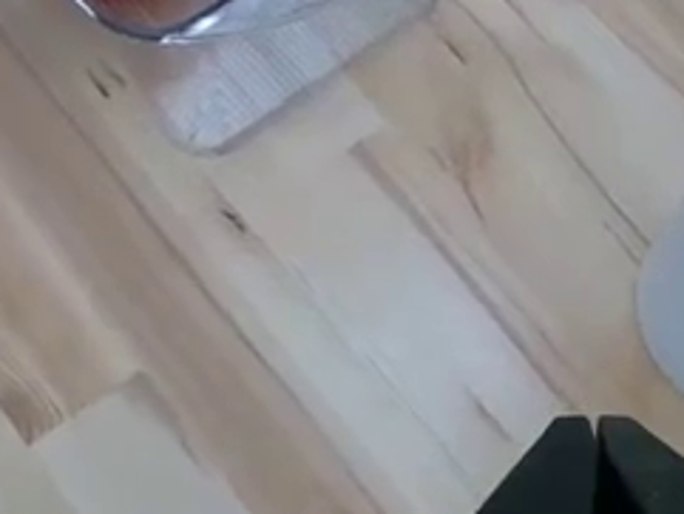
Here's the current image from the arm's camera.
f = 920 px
Input: Need to know the nearer one: the surface at <637, 478> or the surface at <591, 407>.
A. the surface at <591, 407>
B. the surface at <637, 478>
Output: B.
Input: Give the depth of the surface at <628, 134> relative to the camera.
A. 20.1 centimetres
B. 5.6 centimetres
C. 10.6 centimetres
D. 38.2 centimetres
Output: D.
Input: the depth at the surface at <15, 279>?
A. 96.4 centimetres
B. 58.7 centimetres
C. 35.7 centimetres
Output: C.
Input: If I drew a straight line from the surface at <15, 279> to the surface at <591, 407>, how long would it be?
A. 45.4 centimetres
B. 4.9 centimetres
C. 21.6 centimetres
D. 10.3 centimetres
Output: C.
Input: Report the depth value at the surface at <89, 381>.
A. 64.2 centimetres
B. 34.3 centimetres
Output: B.
Input: Depth of the surface at <390, 154> from the viewer?
A. 9.2 centimetres
B. 18.7 centimetres
C. 4.6 centimetres
D. 37.7 centimetres
Output: D.
